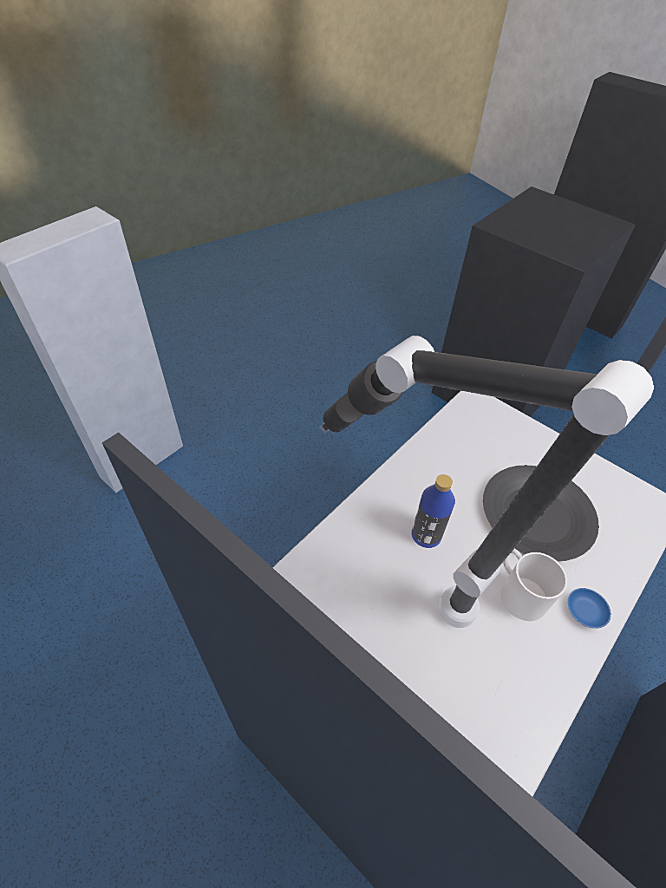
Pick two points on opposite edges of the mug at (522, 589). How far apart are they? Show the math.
Physical size ≈ 12.7 cm
Edge pixels: (506, 608), (550, 557)
Size in the image = √((550 − 506)² + (608 − 557)²) = 67 px
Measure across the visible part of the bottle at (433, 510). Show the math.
Physical size ≈ 6.1 cm
Edge pixels: (418, 505), (449, 516)
Size in the image = √((449 − 418)² + (516 − 505)²) = 33 px
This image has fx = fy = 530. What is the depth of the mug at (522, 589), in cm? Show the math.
Depth = focal length × physical size / size in the image = 530 × 12.7 / 67 = 100.5 cm
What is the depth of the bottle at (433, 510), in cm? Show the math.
Depth = focal length × physical size / size in the image = 530 × 6.1 / 33 = 98.0 cm
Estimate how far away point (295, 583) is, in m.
1.036
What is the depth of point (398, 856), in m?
0.789
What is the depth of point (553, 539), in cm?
111.4
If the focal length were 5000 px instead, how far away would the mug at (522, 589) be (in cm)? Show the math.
Depth = focal length × physical size / size in the image = 5000 × 12.7 / 67 = 947.8 cm
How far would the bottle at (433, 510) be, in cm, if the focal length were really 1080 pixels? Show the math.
Depth = focal length × physical size / size in the image = 1080 × 6.1 / 33 = 199.6 cm
